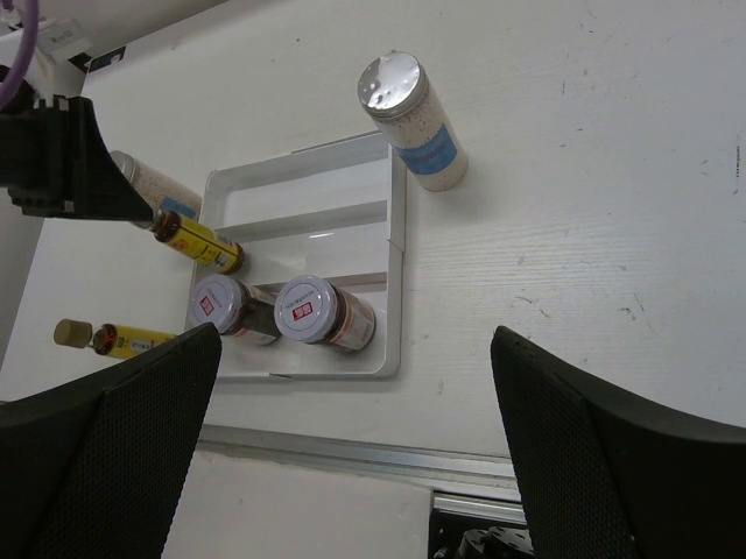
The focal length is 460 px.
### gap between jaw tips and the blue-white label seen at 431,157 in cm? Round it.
33 centimetres, roughly.

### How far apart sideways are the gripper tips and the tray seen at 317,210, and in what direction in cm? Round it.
Close to 6 centimetres to the left.

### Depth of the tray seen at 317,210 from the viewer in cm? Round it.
It's roughly 56 centimetres from the lens.

